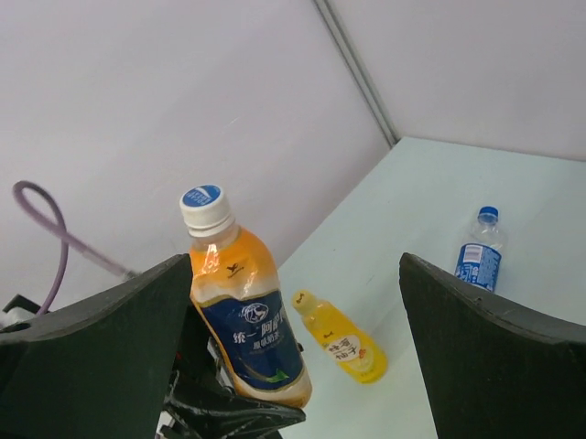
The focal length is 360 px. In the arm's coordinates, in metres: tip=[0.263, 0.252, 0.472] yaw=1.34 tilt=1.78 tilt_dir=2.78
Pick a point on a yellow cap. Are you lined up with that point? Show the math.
Yellow cap: pixel (304, 301)
Going straight down, the gripper lands: below the image
Gap right in the image ≈ -0.130 m
Gap up in the image ≈ 0.203 m
Image right, in the arm's axes = (cos(yaw), sin(yaw)) = (cos(1.34), sin(1.34)) = (0.229, 0.973)
Image up, in the arm's axes = (-sin(yaw), cos(yaw)) = (-0.973, 0.229)
Move = gap right * image right + gap up * image up = -0.130 * (0.229, 0.973) + 0.203 * (-0.973, 0.229) = (-0.227, -0.080) m
New position = tip + move = (0.263, 0.252) + (-0.227, -0.080) = (0.036, 0.172) m
Distance to move = sqrt((-0.227)^2 + (-0.080)^2) = 0.241 m
Lined up (within 0.02 m)? 0.241 >= 0.02, so no
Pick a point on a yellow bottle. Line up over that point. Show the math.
Yellow bottle: pixel (352, 349)
Going straight down, the gripper lands: below the image
Gap right in the image ≈ -0.119 m
Gap up in the image ≈ 0.192 m
Image right, in the arm's axes = (cos(yaw), sin(yaw)) = (cos(1.34), sin(1.34)) = (0.229, 0.973)
Image up, in the arm's axes = (-sin(yaw), cos(yaw)) = (-0.973, 0.229)
Move = gap right * image right + gap up * image up = -0.119 * (0.229, 0.973) + 0.192 * (-0.973, 0.229) = (-0.214, -0.072) m
New position = tip + move = (0.263, 0.252) + (-0.214, -0.072) = (0.049, 0.180) m
Distance to move = sqrt((-0.214)^2 + (-0.072)^2) = 0.226 m
Lined up before the move (within 0.02 m)? 0.226 >= 0.02, so no
